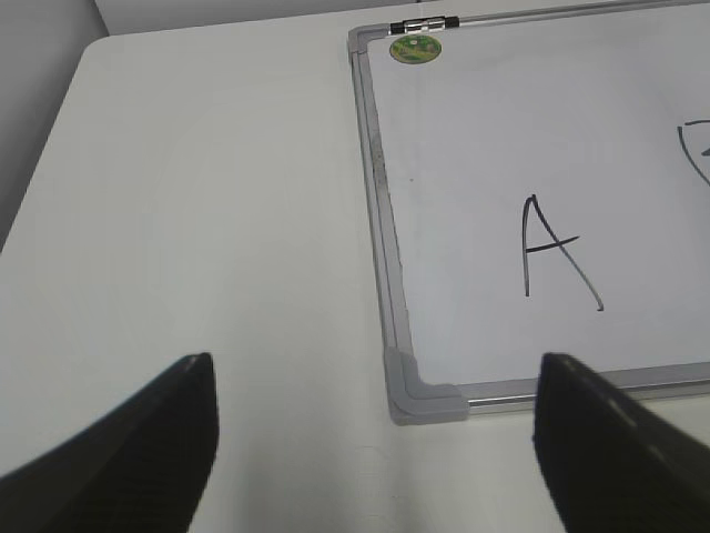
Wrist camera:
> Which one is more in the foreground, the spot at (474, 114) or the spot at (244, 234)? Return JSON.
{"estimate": "spot at (244, 234)"}
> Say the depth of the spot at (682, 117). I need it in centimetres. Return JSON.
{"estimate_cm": 49.8}
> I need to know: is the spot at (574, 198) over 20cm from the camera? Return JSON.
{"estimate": true}
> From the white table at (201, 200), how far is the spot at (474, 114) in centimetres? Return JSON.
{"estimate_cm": 26.6}
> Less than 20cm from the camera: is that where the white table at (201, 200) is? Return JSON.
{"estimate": false}
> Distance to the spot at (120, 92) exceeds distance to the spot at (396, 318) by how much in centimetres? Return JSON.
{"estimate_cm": 20.2}
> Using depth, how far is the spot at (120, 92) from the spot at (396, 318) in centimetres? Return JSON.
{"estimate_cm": 40.8}
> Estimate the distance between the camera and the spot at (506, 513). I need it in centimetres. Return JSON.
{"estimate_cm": 30.6}
